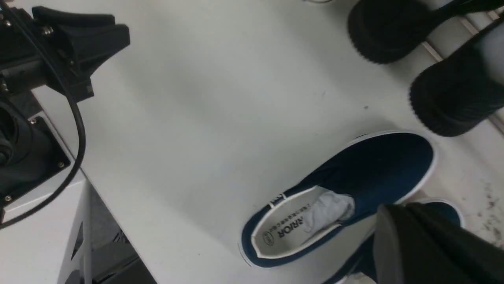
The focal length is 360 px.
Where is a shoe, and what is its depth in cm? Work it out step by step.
Pixel: (378, 170)
Edge pixels: (240, 245), (429, 142)
Size in the image = √((429 − 240)² + (245 − 142)²) = 215 px
True size ≈ 26.0 cm
Distance = focal length × true size ÷ size in the image = 360 × 26.0 ÷ 215 = 43.5 cm
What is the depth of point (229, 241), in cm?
44.0
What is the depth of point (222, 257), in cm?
43.5
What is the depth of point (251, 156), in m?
0.466
